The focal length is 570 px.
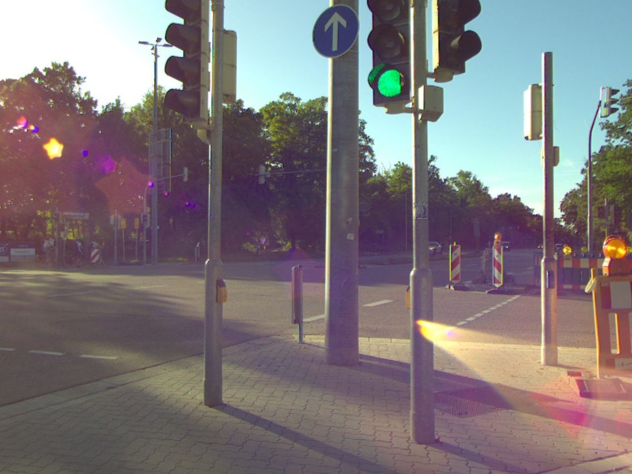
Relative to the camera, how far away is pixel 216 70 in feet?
16.0

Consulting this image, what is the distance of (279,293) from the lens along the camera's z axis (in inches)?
555

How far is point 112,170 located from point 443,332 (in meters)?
44.4

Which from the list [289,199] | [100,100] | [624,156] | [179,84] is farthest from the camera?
[289,199]

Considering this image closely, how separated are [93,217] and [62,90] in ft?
44.6

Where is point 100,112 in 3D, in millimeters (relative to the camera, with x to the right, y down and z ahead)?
(-19606, -10942, 49239)

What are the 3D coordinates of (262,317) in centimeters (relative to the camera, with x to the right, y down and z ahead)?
(-94, 132, 981)

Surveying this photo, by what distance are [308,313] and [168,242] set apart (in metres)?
44.6

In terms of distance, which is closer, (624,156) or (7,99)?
(7,99)

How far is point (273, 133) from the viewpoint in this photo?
66767 mm

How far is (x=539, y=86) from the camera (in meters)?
7.02

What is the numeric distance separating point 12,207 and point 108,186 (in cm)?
912

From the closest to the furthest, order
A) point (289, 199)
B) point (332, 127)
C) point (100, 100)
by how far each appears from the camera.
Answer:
point (332, 127)
point (100, 100)
point (289, 199)

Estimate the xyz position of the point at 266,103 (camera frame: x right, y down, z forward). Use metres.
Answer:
(-6.41, -16.59, 72.87)

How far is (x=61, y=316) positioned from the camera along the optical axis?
9.11 metres

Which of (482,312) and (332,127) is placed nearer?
(332,127)

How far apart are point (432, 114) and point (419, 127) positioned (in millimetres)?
134

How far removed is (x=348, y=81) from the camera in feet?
22.0

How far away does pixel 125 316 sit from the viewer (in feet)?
31.0

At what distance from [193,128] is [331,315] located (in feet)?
9.24

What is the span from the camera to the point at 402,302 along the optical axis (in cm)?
441

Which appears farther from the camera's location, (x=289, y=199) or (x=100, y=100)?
(x=289, y=199)

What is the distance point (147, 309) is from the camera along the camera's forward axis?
10.3 metres
